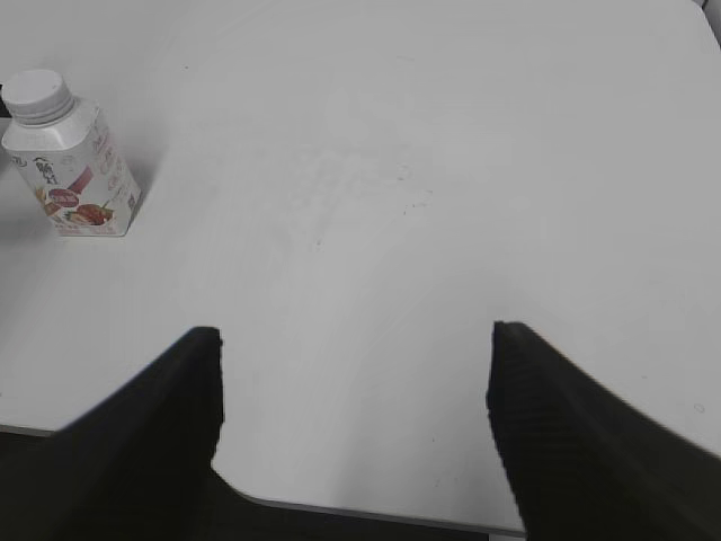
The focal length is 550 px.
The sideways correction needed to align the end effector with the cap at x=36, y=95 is 0.20 meters to the left.
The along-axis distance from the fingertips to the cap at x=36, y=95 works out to 0.27 meters.
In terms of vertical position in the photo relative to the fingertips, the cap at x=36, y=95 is further up.
